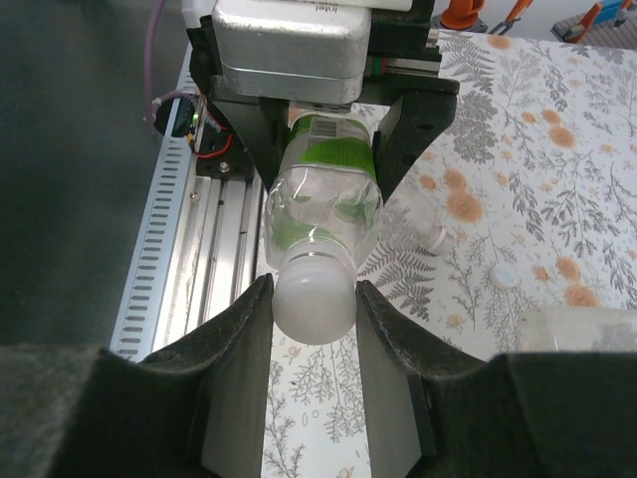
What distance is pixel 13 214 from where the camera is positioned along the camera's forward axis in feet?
1.42

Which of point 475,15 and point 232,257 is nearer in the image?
point 232,257

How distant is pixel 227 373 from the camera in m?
0.07

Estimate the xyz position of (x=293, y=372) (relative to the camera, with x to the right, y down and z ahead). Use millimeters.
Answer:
(-27, 133, 385)

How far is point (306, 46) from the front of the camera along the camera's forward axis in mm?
102

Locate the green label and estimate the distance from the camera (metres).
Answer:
[340,152], 0.194 metres

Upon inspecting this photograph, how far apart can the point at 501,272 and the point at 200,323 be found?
337 millimetres

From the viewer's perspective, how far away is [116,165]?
47.6cm

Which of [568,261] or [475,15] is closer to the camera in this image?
[568,261]

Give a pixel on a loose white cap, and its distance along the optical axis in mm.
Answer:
[503, 276], 446 mm

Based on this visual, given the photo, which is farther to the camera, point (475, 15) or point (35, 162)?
point (475, 15)

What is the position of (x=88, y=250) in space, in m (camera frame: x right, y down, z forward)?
(-0.253, 0.014, 0.422)

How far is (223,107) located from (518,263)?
0.42 meters

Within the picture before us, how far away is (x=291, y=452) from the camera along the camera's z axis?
352 millimetres

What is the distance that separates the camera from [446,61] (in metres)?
0.63

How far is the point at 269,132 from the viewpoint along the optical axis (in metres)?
0.19

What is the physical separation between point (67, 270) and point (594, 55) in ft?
2.87

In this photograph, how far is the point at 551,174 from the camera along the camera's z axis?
1.773ft

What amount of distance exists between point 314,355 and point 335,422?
6.6cm
